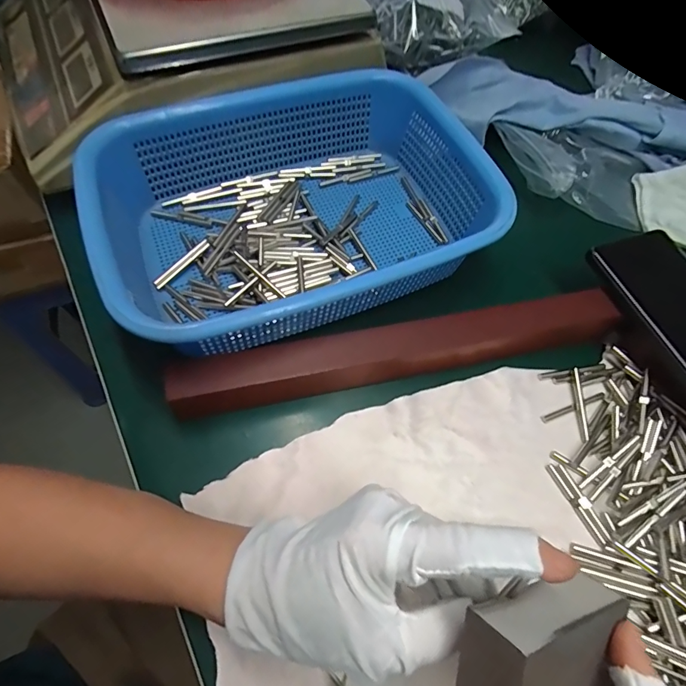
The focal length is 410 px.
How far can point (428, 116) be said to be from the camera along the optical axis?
0.342 meters

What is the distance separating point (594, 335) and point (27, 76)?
20.83 inches

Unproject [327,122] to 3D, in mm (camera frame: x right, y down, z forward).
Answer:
(-14, -200, 371)

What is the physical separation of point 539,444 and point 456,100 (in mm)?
386

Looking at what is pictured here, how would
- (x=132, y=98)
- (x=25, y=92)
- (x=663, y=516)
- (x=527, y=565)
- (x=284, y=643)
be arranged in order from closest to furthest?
(x=527, y=565), (x=284, y=643), (x=663, y=516), (x=132, y=98), (x=25, y=92)

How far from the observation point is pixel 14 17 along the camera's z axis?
0.391 metres

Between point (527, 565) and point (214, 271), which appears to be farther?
point (214, 271)

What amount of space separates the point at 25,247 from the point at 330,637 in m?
0.662

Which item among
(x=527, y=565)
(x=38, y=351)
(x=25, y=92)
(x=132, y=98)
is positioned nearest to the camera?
(x=527, y=565)

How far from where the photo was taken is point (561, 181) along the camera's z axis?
0.372 metres

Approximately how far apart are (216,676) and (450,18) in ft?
1.847

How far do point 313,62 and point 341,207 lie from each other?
0.395ft

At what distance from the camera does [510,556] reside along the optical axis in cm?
14.2

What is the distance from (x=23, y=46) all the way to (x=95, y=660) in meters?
0.529

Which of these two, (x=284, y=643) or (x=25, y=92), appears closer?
(x=284, y=643)

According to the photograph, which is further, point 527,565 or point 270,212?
point 270,212

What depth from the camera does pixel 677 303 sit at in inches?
11.73

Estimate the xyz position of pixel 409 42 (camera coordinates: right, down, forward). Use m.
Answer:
(0.065, -0.295, 0.402)

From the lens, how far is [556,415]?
0.294 meters

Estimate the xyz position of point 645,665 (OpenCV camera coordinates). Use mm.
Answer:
(110, 117, 148)

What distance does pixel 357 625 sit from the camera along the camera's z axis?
0.159 m

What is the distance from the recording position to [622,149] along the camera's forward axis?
0.413 meters

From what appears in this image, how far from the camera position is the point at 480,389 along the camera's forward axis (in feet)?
0.991
